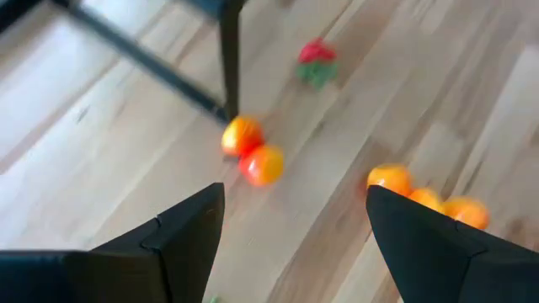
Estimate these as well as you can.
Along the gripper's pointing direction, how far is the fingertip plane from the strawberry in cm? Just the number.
15.1
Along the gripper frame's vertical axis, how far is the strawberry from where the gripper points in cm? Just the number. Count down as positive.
-4.7
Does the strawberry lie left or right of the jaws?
right
